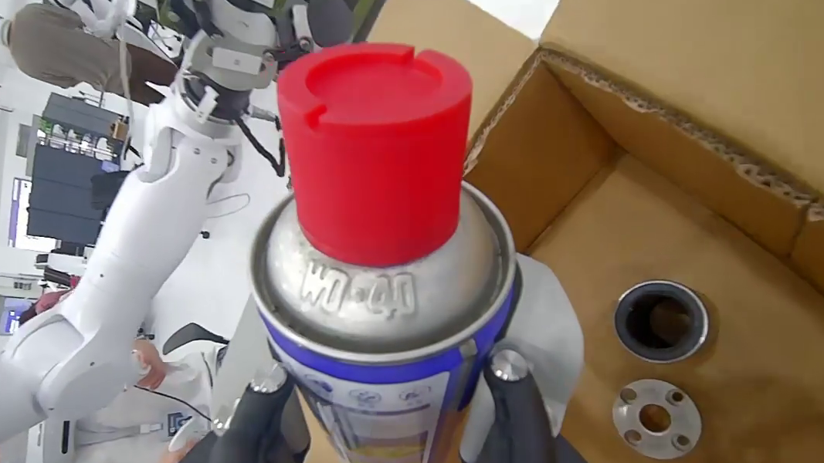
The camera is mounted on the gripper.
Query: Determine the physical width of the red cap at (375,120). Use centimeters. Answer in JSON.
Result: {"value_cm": 3.2}
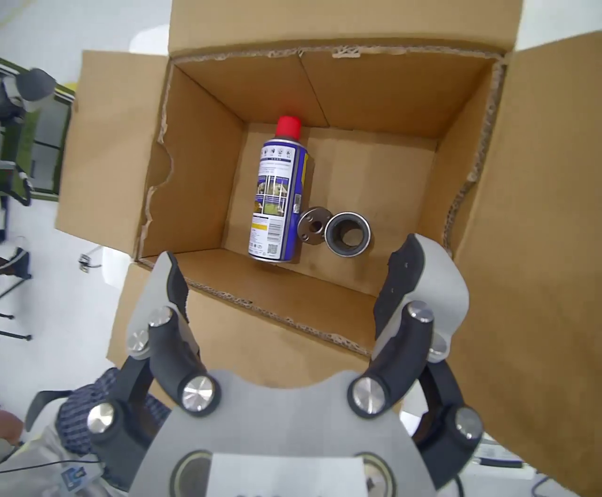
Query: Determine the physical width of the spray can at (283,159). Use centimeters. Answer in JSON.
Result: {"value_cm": 5.9}
